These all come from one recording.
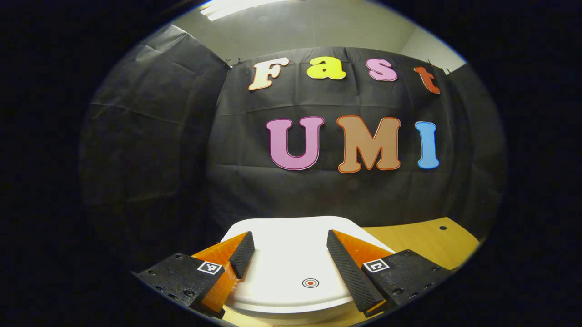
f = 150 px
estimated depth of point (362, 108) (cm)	58.7
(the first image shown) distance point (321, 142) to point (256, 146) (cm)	34.1
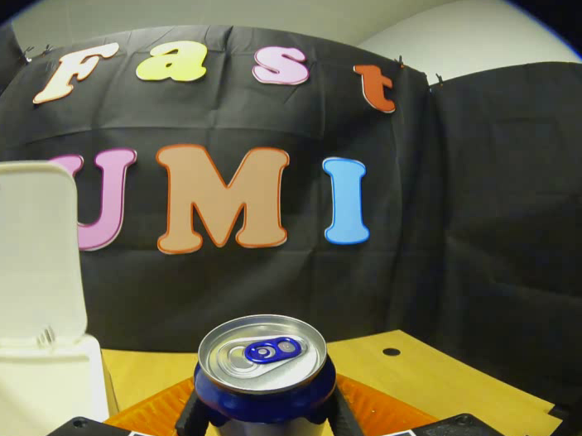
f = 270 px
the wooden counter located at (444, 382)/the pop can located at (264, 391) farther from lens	wooden counter
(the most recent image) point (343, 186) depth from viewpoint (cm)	74.9
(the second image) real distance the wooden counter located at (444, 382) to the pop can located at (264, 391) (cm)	61.9
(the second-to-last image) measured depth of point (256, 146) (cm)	74.8
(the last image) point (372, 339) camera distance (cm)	68.3
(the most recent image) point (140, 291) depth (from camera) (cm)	57.5
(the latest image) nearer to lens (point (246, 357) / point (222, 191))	point (246, 357)
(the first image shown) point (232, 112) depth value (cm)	79.7
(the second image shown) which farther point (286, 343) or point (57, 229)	point (57, 229)
